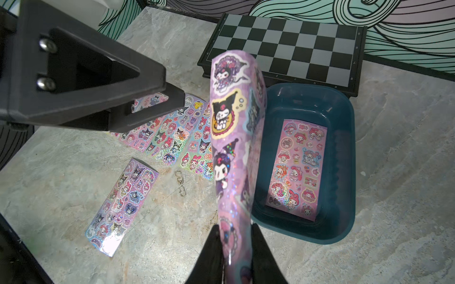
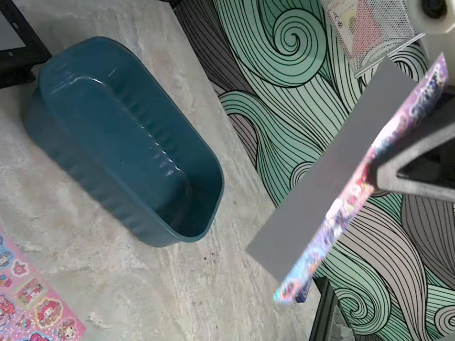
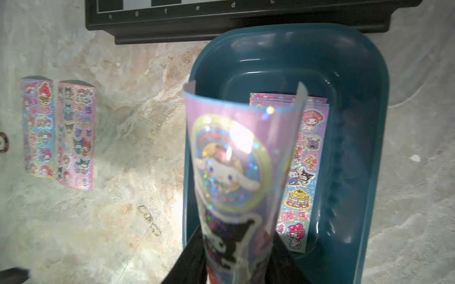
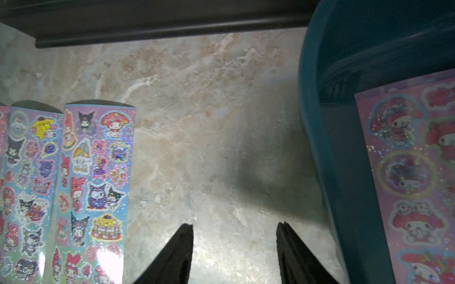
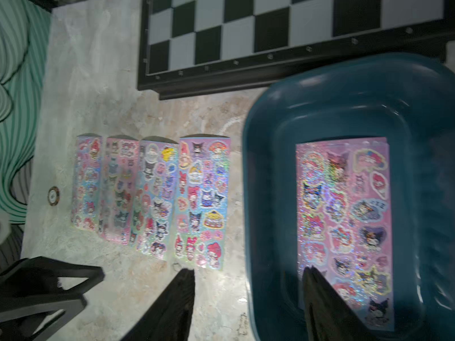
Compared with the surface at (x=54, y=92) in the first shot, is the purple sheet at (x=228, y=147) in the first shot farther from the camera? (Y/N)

N

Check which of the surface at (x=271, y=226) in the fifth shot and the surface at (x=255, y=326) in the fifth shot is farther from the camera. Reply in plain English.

Of the surface at (x=271, y=226) in the fifth shot and the surface at (x=255, y=326) in the fifth shot, the one with the larger depth is the surface at (x=271, y=226) in the fifth shot.

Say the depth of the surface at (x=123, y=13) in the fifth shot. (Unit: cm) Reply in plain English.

The depth of the surface at (x=123, y=13) in the fifth shot is 34.6cm.

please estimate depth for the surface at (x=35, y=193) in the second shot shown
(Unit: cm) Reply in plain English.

The camera is separated from the surface at (x=35, y=193) in the second shot shown by 35.0cm.

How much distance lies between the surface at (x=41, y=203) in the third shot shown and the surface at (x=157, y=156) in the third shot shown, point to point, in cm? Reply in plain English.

Taking depth into account, the surface at (x=41, y=203) in the third shot shown and the surface at (x=157, y=156) in the third shot shown are 29.5cm apart.

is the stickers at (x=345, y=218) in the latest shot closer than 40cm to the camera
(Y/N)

Y

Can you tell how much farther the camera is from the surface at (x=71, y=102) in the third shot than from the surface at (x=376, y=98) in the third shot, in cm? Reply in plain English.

Measured from the camera, the surface at (x=71, y=102) in the third shot sits behind the surface at (x=376, y=98) in the third shot by 14.3cm.

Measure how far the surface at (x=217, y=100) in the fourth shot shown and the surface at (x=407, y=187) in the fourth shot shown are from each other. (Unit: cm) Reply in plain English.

The estimated distance from the surface at (x=407, y=187) in the fourth shot shown to the surface at (x=217, y=100) in the fourth shot shown is 14.1cm.

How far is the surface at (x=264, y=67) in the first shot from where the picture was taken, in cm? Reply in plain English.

Measured from the camera, the surface at (x=264, y=67) in the first shot is 35.6cm away.

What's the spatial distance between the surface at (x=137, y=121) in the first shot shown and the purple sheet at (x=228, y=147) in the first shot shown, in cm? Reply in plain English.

Going straight from the surface at (x=137, y=121) in the first shot shown to the purple sheet at (x=228, y=147) in the first shot shown covers 12.4cm.

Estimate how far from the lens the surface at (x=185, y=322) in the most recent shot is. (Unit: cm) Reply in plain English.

The range from the camera to the surface at (x=185, y=322) in the most recent shot is 8.5cm.

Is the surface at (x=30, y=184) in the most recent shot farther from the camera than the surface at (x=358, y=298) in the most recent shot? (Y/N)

Y

